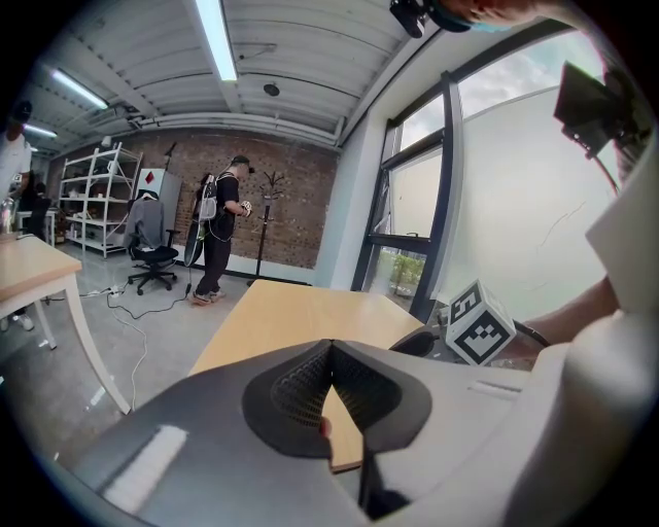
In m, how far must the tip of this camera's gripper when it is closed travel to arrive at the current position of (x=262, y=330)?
0.28

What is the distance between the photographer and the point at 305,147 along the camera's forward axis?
7.583ft

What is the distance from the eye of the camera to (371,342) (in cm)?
36.3

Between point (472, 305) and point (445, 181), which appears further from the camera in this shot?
point (445, 181)

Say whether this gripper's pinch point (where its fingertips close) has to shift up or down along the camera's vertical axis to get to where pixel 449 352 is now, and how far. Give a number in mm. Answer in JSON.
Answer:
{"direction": "down", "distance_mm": 60}

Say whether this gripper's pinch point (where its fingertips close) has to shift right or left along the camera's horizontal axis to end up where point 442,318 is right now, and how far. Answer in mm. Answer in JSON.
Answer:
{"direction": "right", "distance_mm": 157}

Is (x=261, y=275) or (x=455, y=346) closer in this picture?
(x=455, y=346)

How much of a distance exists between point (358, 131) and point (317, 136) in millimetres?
680

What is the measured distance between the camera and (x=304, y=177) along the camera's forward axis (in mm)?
2428

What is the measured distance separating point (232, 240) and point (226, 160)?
1.39 metres

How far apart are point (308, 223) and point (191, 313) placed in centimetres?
211.5

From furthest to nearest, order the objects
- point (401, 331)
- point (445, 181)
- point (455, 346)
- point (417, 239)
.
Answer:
point (417, 239) > point (445, 181) > point (401, 331) > point (455, 346)

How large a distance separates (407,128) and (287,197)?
78.28 inches

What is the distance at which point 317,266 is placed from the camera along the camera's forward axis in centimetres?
261.8

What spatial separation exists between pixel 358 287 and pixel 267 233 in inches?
68.85

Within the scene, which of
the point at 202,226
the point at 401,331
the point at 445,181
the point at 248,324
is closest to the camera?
the point at 248,324

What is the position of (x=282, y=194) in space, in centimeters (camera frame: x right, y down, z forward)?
(-77.8, -115.5, 240.7)

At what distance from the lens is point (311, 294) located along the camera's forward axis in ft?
1.95

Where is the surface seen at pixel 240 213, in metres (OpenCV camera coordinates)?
(-0.879, -0.491, 1.377)

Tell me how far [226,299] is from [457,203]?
2446mm

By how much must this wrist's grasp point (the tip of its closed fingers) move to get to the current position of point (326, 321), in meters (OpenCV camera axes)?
(-0.015, 0.113, 0.315)

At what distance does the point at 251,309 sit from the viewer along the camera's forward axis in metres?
0.39

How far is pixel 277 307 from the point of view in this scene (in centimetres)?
44.1

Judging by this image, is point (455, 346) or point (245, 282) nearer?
point (455, 346)

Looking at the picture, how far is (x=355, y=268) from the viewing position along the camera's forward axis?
1.75m

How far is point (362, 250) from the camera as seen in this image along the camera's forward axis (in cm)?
170.8

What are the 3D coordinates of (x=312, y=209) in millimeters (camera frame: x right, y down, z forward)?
(-290, -928, 2588)
